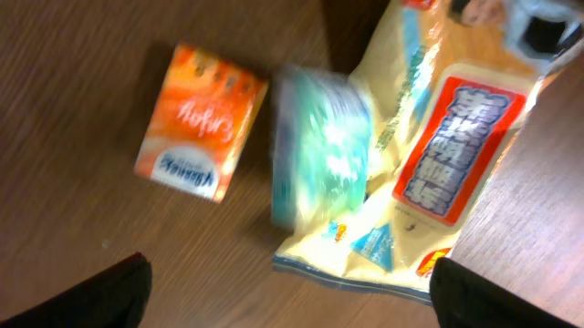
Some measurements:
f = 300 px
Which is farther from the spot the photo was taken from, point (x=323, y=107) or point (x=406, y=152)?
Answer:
point (x=406, y=152)
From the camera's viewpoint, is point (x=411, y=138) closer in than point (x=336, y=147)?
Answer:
no
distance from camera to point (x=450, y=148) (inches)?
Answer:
7.5 inches
